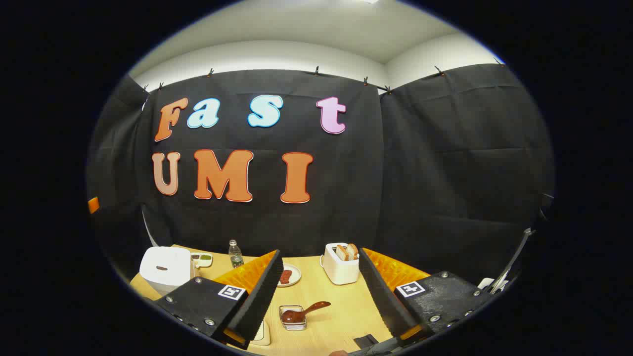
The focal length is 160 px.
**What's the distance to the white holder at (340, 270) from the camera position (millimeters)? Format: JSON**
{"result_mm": 515}

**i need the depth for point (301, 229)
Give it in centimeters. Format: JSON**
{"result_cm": 84.7}

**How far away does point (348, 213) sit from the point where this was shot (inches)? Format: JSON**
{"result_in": 35.5}

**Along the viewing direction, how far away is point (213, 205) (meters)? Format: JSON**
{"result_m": 0.718}

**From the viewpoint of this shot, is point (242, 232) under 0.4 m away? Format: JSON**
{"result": false}

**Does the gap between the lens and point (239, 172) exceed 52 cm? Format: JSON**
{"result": true}

